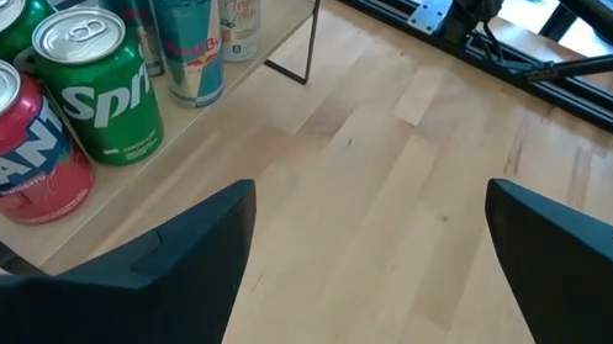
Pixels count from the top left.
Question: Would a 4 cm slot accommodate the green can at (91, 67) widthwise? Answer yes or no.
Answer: no

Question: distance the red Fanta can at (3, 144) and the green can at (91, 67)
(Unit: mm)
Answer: Roughly 66 mm in a straight line.

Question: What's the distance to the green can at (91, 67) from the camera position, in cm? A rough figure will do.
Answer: Depth: 25 cm.

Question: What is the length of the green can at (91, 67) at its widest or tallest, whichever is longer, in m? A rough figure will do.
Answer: Looks like 0.13 m.

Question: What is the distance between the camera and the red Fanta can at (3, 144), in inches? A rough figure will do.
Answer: I'd say 9 in.

